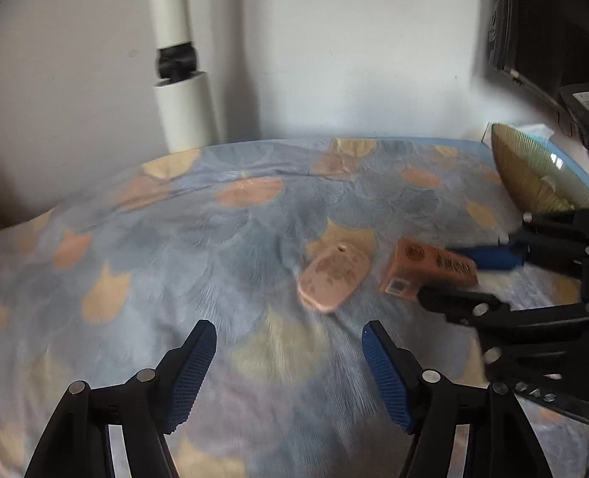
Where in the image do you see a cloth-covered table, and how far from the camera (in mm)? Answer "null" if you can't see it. (164, 271), 156 mm
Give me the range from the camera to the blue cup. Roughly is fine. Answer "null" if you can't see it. null
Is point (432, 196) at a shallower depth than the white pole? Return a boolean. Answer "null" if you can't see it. false
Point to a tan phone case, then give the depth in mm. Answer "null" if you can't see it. null
